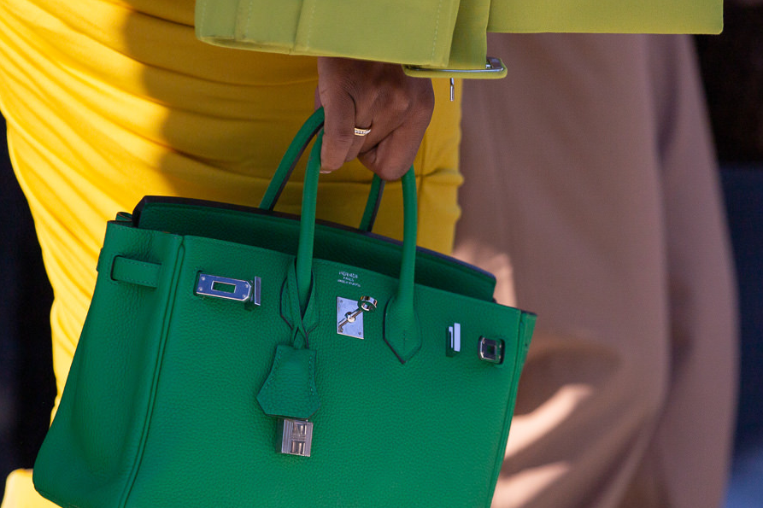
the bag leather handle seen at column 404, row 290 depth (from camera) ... 104.0 cm
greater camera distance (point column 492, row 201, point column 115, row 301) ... Point column 492, row 201
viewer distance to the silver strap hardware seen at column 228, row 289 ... 100.8 cm
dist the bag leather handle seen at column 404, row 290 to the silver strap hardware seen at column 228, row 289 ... 9.9 cm
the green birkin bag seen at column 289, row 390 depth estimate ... 101.2 cm
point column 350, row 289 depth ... 104.0 cm
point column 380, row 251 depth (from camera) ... 107.8 cm
